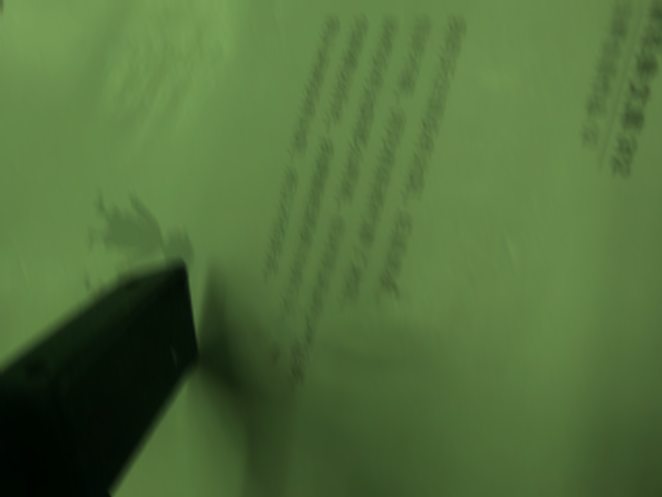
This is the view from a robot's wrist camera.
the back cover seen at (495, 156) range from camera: 7.2 centimetres
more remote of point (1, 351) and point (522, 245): Point (1, 351)
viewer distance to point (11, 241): 14.2 centimetres
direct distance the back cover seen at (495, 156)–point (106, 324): 6.5 centimetres
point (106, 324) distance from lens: 6.8 centimetres
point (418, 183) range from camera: 7.1 centimetres
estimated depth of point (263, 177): 8.6 centimetres
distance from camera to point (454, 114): 7.7 centimetres
